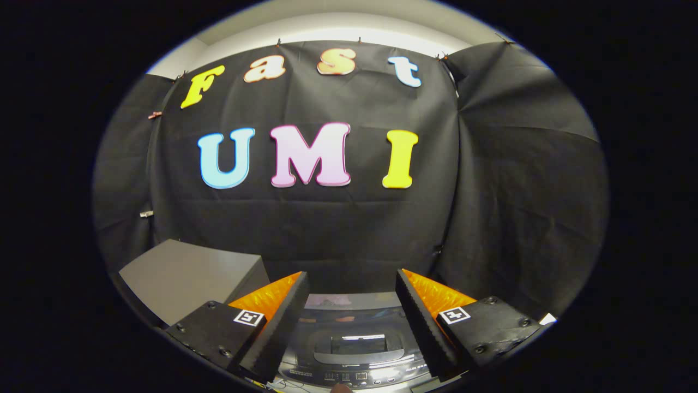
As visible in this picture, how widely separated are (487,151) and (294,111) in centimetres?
83.2

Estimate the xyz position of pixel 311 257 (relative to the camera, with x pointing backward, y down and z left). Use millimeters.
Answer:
(-717, 261, 179)

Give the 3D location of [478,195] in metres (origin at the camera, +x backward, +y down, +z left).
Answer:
(-0.688, -0.044, -0.585)

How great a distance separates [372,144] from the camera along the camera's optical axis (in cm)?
64.2

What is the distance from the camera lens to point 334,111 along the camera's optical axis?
58.8 centimetres

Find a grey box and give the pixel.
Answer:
(188, 278)

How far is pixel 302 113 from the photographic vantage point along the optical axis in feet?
1.880

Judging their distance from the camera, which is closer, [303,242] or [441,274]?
[303,242]

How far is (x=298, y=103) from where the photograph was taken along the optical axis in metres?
0.559

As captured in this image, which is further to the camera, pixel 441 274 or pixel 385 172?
pixel 441 274

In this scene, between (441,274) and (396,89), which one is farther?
(441,274)

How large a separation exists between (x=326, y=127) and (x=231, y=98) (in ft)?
1.551

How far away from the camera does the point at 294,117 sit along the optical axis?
572mm

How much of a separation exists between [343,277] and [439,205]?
581 millimetres

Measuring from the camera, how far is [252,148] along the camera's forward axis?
0.574m

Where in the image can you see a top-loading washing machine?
(351,349)

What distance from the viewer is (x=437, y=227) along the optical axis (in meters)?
0.784

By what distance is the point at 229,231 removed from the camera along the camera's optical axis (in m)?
0.625

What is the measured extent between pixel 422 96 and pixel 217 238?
1.183 metres
